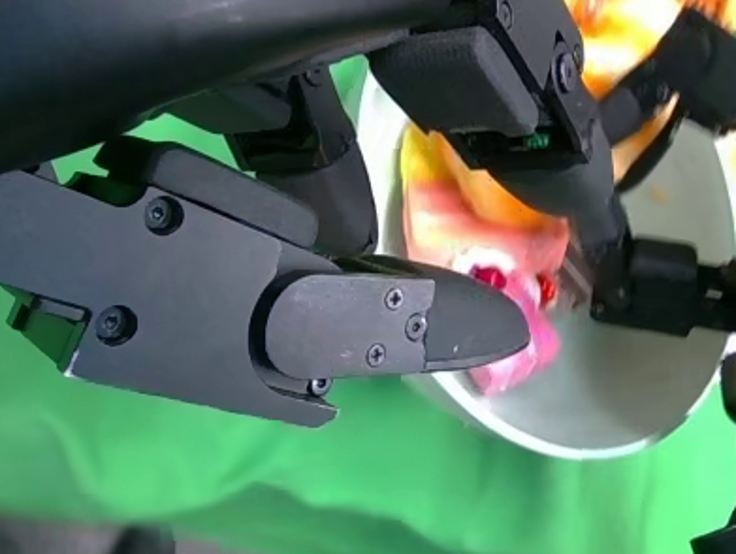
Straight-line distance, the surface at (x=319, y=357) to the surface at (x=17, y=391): 8.3 inches.
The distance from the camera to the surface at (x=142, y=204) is 3.4 inches.
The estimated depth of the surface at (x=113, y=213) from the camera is 3.3 inches.
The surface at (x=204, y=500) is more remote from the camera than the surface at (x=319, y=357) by 7.9 inches.
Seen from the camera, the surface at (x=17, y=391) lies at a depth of 10.9 inches.
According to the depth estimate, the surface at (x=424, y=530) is 13.5 inches from the camera.
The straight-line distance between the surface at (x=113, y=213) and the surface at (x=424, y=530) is 11.4 inches.
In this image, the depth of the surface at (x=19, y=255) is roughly 3.1 inches.
